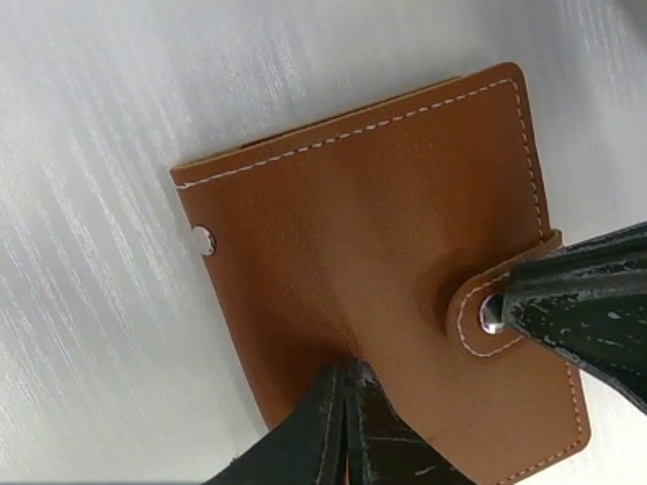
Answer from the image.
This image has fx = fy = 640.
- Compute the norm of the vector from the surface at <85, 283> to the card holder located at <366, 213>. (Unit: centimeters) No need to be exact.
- roughly 6cm
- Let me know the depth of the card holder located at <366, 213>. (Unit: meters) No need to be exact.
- roughly 0.14m
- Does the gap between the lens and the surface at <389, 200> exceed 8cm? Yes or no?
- yes
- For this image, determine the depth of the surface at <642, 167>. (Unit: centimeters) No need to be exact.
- roughly 18cm
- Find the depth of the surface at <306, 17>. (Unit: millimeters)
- roughly 141mm
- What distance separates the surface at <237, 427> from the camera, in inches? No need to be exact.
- roughly 6in
